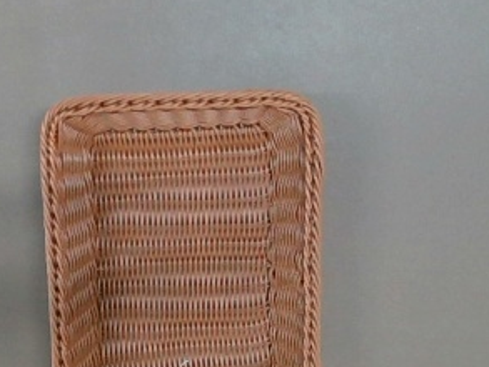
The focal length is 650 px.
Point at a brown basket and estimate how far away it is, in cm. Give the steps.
Pixel: (181, 194)
Endpoints: (49, 280), (317, 271)
Span in the image = sqrt((317 - 49)**2 + (280 - 271)**2) = 268 px
Real span ~ 23.9 cm
Distance from the camera = focal length * real span / span in the image = 650 * 23.9 / 268 = 58.0 cm
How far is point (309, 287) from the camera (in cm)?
56.6
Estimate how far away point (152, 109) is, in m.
0.557
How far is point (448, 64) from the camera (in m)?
0.596
